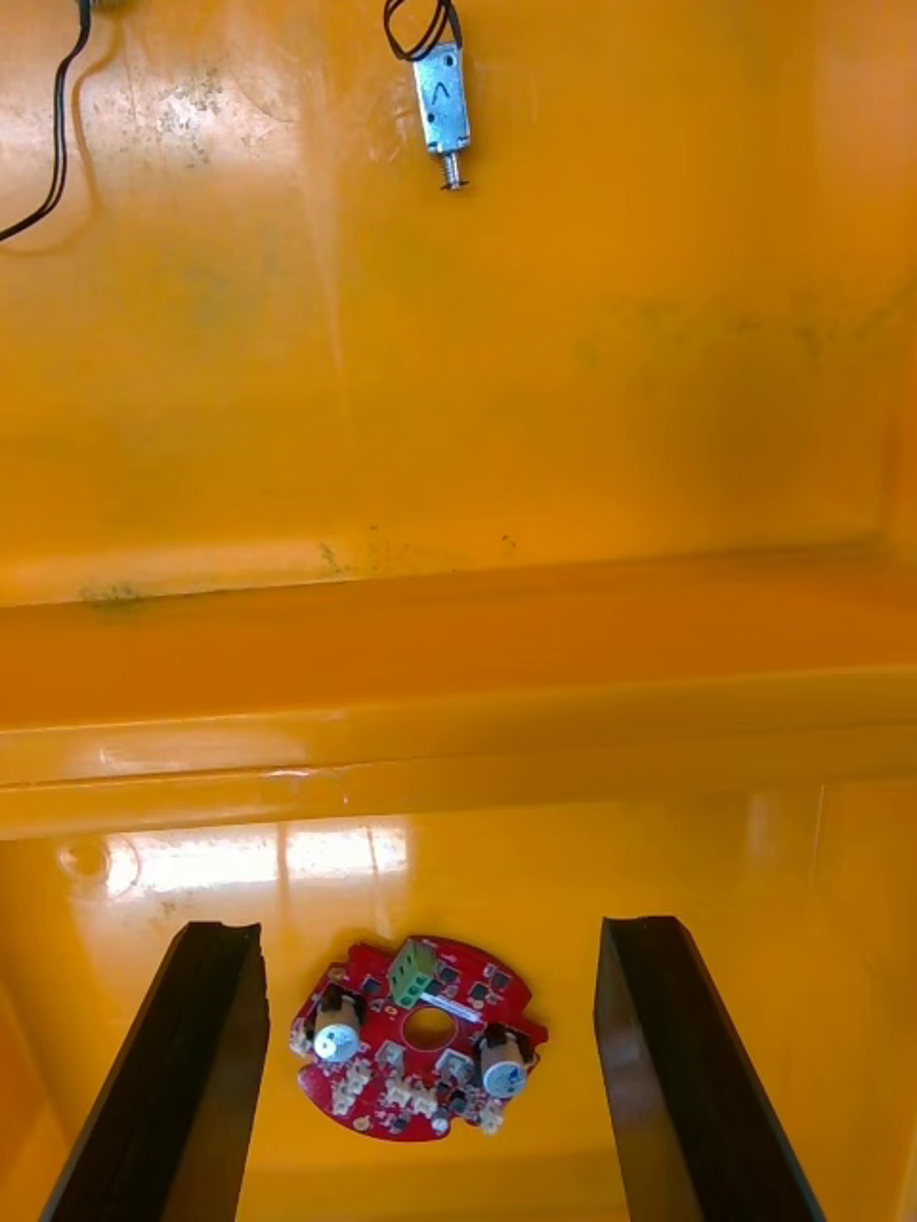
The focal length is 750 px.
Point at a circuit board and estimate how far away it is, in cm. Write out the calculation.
Position in the image: (386, 1079)
Opposite edges: (317, 983), (512, 1096)
Size in the image = sqrt((512 - 317)**2 + (1096 - 983)**2) = 225 px
Actual size ~ 8.1 cm
Distance from the camera = focal length * actual size / size in the image = 750 * 8.1 / 225 = 27.0 cm
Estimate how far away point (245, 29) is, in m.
0.171
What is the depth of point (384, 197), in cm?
18.4
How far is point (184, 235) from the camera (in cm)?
18.7
